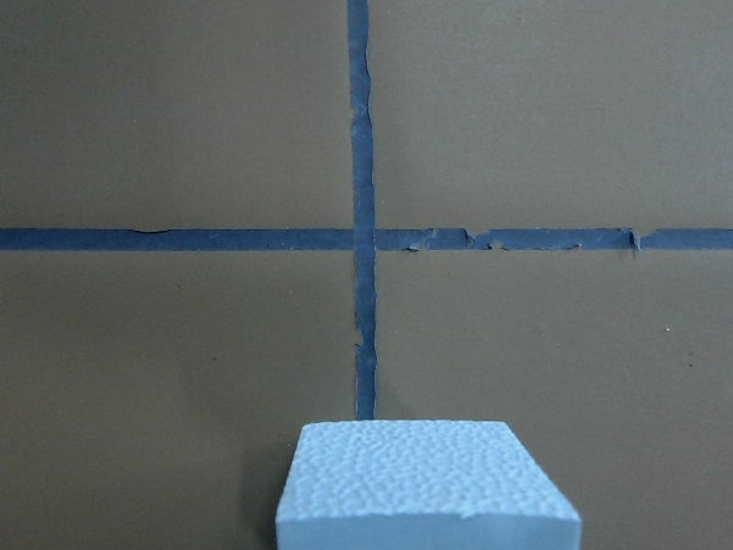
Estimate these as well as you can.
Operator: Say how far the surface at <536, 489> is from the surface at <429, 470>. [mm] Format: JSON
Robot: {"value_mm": 33}
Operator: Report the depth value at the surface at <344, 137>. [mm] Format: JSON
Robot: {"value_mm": 263}
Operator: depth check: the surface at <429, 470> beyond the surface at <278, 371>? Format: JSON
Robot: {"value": false}
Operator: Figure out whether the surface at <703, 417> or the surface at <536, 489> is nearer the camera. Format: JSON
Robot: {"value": "surface at <536, 489>"}
